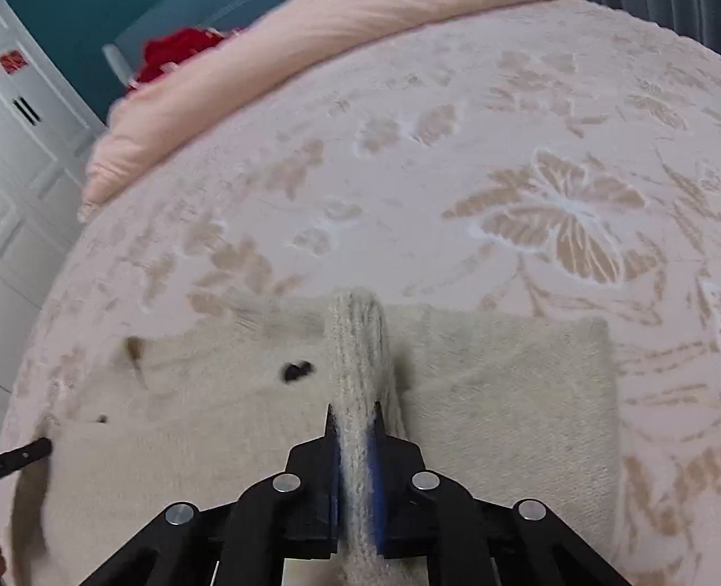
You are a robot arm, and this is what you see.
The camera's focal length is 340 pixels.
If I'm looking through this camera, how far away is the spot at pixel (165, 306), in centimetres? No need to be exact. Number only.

31

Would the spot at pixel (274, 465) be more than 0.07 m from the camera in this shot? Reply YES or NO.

YES

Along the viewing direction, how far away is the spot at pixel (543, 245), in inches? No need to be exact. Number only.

7

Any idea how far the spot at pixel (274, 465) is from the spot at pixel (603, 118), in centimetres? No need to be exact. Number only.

40

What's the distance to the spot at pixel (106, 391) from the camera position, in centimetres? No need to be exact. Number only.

25

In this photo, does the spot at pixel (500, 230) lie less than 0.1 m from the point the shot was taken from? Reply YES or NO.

NO

